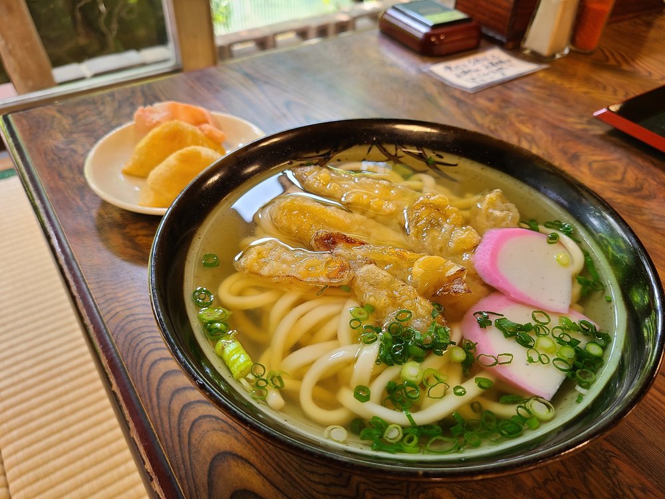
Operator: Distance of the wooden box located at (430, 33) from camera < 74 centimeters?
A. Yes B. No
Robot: A
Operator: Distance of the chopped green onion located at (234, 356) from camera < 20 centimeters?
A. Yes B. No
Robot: B
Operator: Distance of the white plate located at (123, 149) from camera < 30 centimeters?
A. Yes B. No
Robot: B
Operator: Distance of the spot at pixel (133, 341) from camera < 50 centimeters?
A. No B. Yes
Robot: B
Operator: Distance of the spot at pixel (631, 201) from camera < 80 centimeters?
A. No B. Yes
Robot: B
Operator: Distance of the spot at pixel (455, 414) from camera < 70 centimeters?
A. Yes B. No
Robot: A
